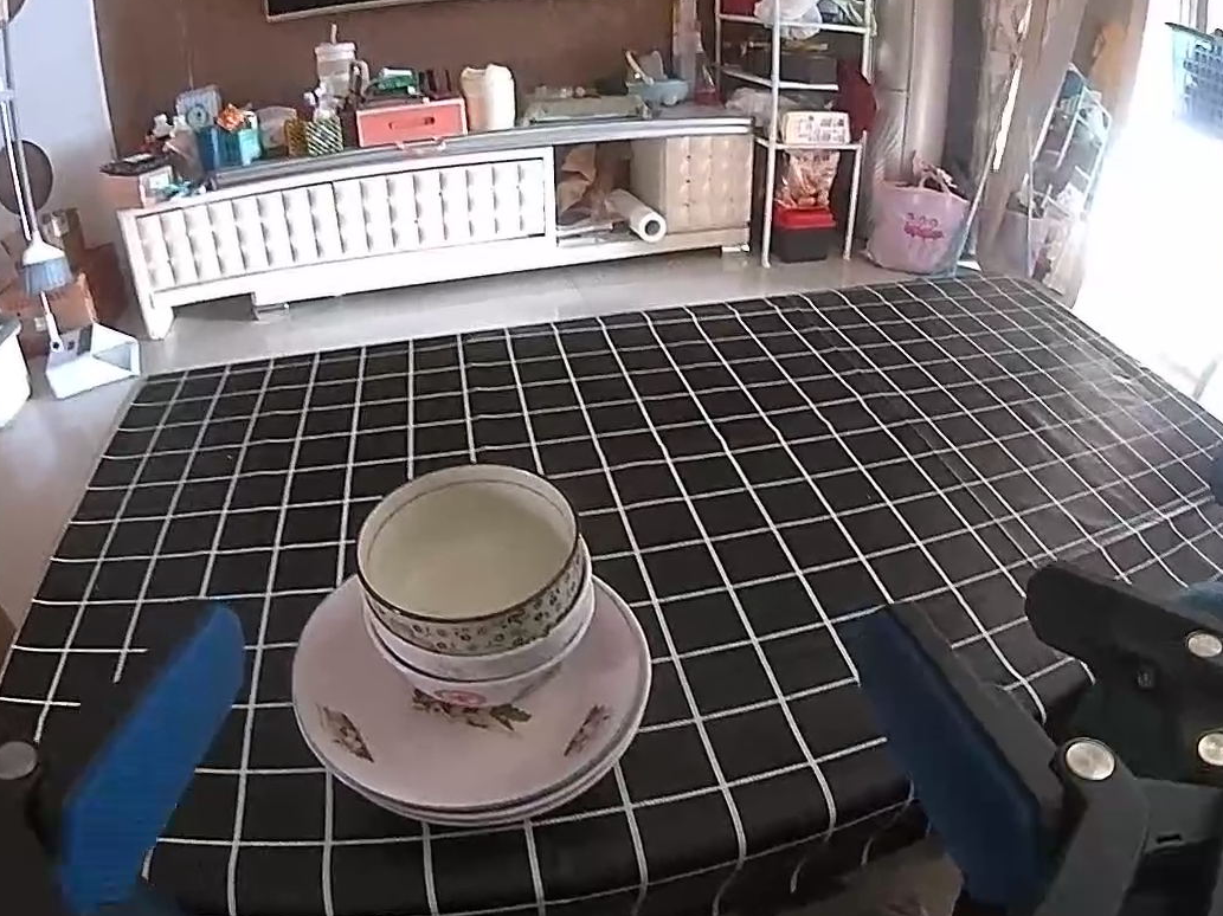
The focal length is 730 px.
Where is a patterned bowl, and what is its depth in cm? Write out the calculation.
Location: (472, 560)
Edge pixels: (365, 596), (577, 528)
Apparent span = sqrt((577 - 365)^2 + (596 - 528)^2) = 223 px
Physical span: about 10.2 cm
Depth = focal length * physical span / apparent span = 730 * 10.2 / 223 = 33.4 cm
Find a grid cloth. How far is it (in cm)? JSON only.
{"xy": [768, 470], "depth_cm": 56.0}
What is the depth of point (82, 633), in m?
0.416
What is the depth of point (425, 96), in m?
1.746
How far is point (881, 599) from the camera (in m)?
0.431
